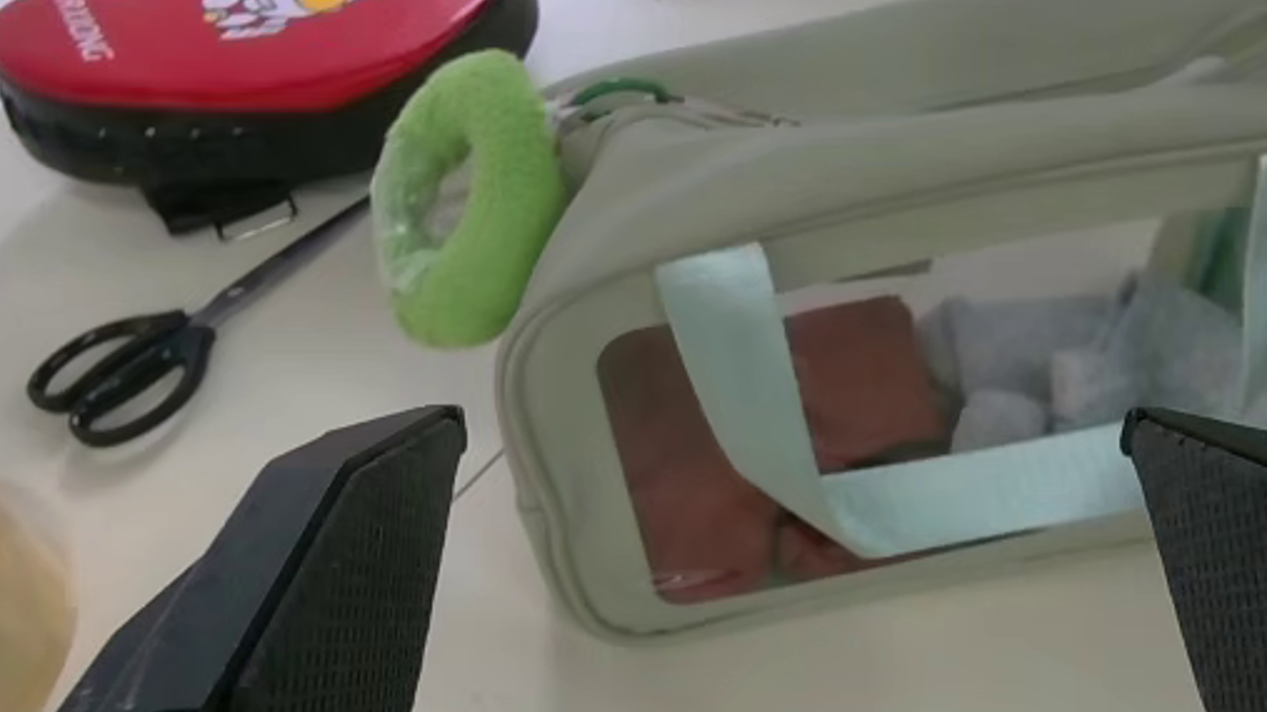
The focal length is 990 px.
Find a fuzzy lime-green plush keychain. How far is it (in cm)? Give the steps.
Pixel: (468, 193)
Opposite edges: (401, 326), (524, 68)
Apparent size = sqrt((524 - 401)^2 + (326 - 68)^2) = 286 px
True size ≈ 6.7 cm
Depth = focal length * true size / apparent size = 990 * 6.7 / 286 = 23.2 cm
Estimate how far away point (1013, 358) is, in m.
0.304
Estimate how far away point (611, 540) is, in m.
0.268
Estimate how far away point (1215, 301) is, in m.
0.279
